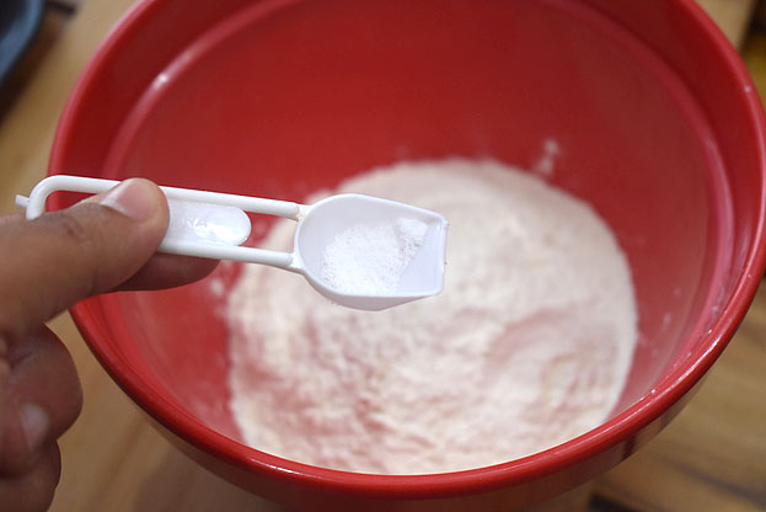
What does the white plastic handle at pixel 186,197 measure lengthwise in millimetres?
70
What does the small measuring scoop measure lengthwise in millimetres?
112
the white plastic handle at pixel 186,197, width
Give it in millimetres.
16
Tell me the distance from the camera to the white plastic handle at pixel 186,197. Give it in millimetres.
282
